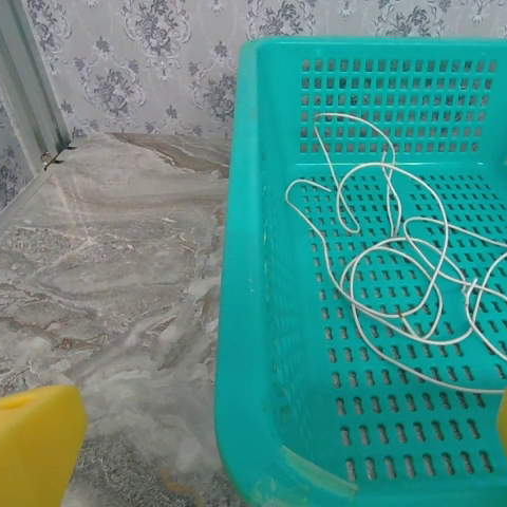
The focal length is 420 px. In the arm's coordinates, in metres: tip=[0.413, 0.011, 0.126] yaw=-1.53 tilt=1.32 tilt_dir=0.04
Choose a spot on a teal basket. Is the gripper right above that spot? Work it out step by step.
Teal basket: pixel (242, 318)
Going straight down, the gripper lands at: (288, 428)
Gap right in the image ≈ -0.014 m
Gap up in the image ≈ 0.033 m
Image right, in the arm's axes = (cos(yaw), sin(yaw)) = (cos(-1.53), sin(-1.53)) = (0.041, -0.999)
Image up, in the arm's axes = (-sin(yaw), cos(yaw)) = (0.999, 0.041)
Move = gap right × image right + gap up × image up = -0.014 × (0.041, -0.999) + 0.033 × (0.999, 0.041) = (0.032, 0.015) m
New position = tip + move = (0.413, 0.011) + (0.032, 0.015) = (0.445, 0.026) m
Length of the move = √(0.032² + 0.015²) = 0.035 m
Lined up (within 0.02 m)? 0.035 ≥ 0.02, so no
